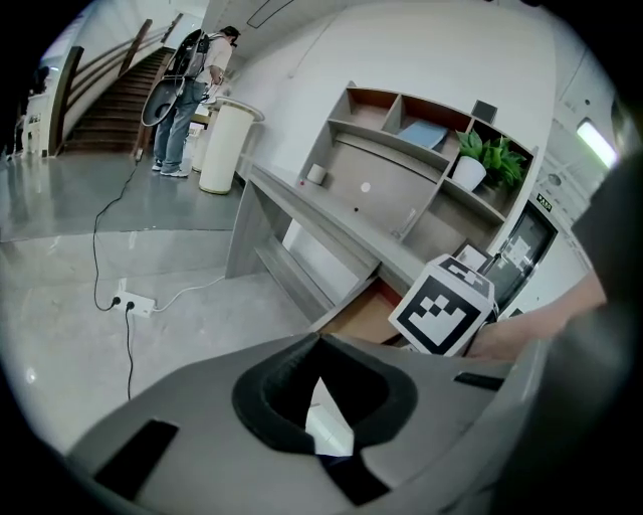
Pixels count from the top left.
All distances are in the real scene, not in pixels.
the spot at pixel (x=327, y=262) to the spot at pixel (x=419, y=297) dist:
771 millimeters
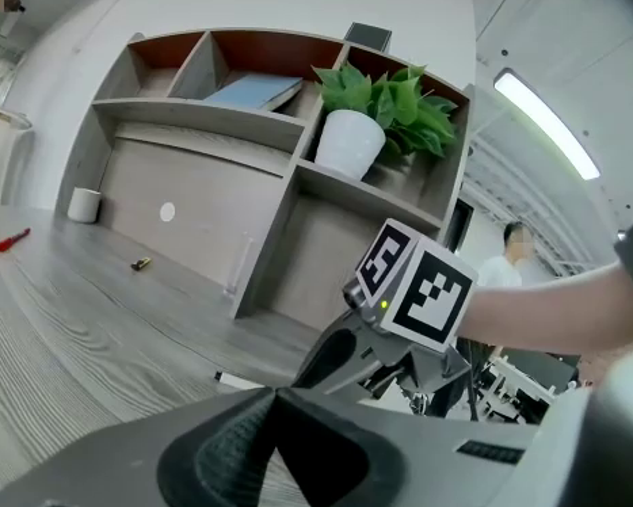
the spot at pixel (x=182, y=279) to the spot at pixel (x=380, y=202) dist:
392 millimeters
